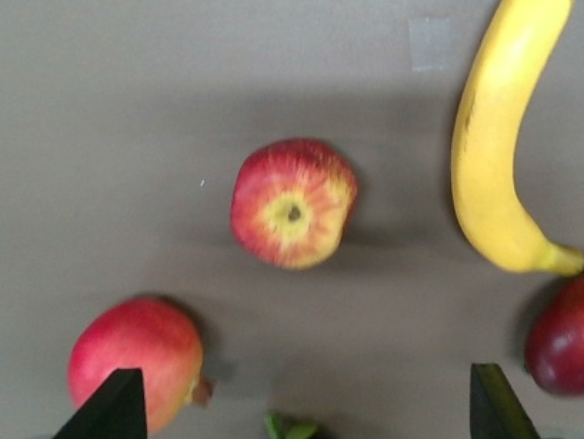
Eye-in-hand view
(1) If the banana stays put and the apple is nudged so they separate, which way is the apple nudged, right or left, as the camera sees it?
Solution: left
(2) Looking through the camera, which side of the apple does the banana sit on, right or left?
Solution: right
